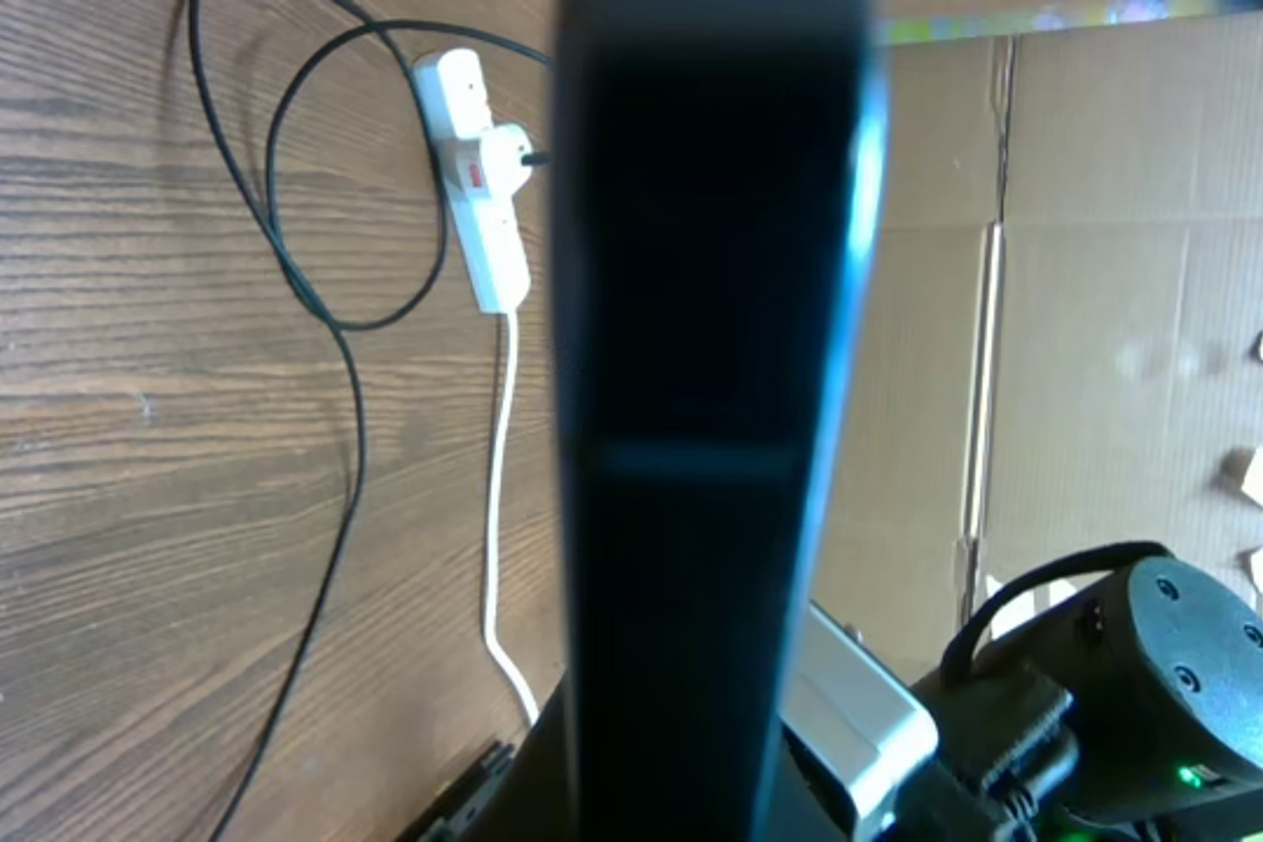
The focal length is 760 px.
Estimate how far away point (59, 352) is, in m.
0.331
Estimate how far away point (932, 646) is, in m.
0.961
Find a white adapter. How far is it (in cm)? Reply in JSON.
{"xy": [482, 148], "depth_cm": 55.4}
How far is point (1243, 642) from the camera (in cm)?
20.4
